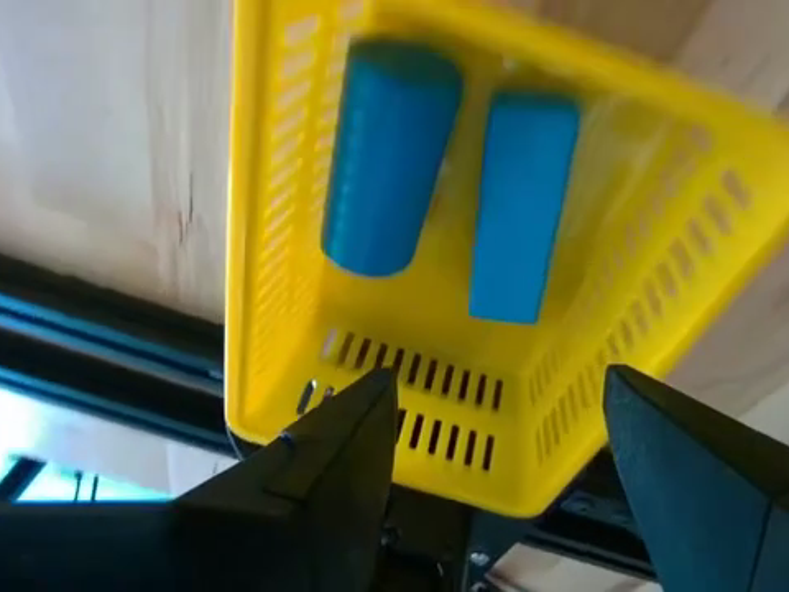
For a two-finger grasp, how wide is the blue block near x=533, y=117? about 0.02 m
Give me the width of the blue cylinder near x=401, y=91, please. about 0.03 m
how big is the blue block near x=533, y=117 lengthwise about 0.07 m
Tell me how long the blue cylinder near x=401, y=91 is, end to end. about 0.06 m
